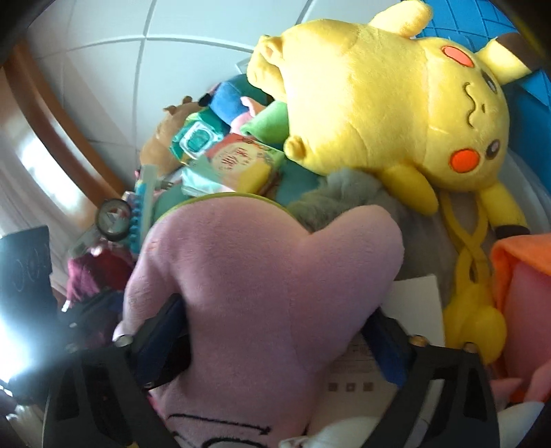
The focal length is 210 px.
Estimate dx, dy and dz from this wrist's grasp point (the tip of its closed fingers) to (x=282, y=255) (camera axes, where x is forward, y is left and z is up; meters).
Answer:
(-0.037, -0.004, 0.028)

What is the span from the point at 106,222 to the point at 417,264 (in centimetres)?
33.3

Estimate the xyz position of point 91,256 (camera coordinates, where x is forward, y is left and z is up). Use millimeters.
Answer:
(203, 234, -27)

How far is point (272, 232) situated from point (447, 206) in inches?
6.28

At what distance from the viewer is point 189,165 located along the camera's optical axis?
193 mm

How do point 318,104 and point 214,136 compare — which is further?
point 214,136

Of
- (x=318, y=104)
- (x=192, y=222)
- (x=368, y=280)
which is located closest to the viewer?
(x=368, y=280)

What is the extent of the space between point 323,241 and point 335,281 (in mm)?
19

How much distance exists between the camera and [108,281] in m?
0.196

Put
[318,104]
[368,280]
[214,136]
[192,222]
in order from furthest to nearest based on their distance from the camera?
1. [214,136]
2. [318,104]
3. [192,222]
4. [368,280]

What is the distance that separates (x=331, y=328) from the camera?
0.261ft

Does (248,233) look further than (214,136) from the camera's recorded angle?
No

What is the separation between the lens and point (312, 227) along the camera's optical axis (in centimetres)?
12.6

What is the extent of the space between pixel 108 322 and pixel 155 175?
0.566 feet

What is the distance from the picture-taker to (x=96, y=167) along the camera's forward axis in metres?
0.572

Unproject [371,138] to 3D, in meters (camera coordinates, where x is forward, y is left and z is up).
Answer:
(0.119, -0.066, 0.064)

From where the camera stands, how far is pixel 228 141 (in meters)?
0.213

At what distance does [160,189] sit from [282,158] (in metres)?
0.154

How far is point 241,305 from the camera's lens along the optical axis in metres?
0.087

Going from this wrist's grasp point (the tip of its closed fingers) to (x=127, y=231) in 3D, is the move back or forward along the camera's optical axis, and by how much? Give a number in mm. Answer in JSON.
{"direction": "forward", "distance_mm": 99}

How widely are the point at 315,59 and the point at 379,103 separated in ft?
0.172

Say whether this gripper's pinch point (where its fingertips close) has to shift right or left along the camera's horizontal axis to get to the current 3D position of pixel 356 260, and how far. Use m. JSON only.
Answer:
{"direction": "right", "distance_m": 0.034}

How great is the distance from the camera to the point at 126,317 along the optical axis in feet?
0.338

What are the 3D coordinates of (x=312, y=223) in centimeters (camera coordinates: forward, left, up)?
(12.7, -2.5, 0.8)

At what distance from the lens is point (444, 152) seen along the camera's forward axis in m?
0.097

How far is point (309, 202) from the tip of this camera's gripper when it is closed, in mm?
63
